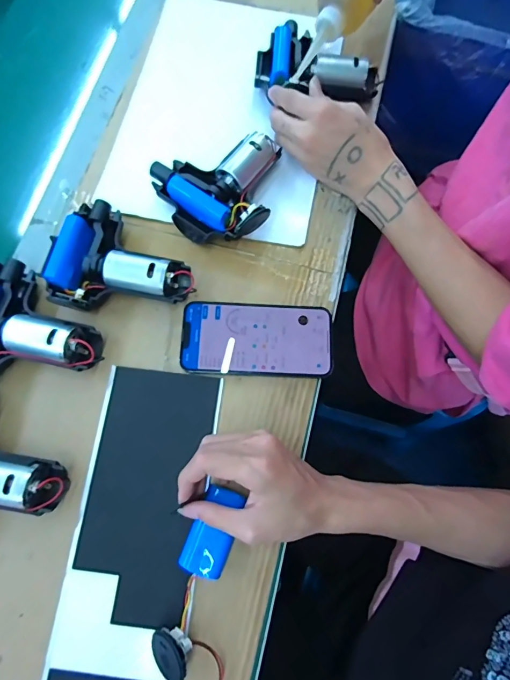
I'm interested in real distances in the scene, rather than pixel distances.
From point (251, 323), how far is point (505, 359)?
0.218 meters

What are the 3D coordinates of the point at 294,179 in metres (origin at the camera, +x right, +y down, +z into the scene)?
(0.045, -0.179, 0.431)

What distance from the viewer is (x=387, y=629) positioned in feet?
1.281

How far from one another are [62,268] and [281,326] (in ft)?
0.697

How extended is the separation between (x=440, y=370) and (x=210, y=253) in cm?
31.4

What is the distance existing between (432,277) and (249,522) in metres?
0.283

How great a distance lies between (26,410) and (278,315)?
0.254 meters

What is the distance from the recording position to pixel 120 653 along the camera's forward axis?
333 millimetres

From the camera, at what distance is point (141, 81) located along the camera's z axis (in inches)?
19.05

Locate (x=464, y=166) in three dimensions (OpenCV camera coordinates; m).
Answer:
(0.264, -0.218, 0.487)

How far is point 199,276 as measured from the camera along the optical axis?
397 mm

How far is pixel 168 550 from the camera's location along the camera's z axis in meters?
0.341

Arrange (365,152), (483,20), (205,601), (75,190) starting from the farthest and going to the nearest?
(483,20) > (75,190) > (365,152) > (205,601)

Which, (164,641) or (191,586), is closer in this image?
(164,641)

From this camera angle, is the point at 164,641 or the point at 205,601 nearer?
the point at 164,641

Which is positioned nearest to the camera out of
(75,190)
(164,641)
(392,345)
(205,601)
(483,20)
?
(164,641)

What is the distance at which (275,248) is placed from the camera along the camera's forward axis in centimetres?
40.7

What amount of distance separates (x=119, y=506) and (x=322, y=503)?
0.176 m

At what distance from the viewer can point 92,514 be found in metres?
0.328

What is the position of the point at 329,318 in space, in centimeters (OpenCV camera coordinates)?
(7.3, -2.1, 37.8)

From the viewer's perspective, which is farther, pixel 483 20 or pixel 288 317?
pixel 483 20

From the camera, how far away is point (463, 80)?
0.524m

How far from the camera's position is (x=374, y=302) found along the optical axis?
525 millimetres
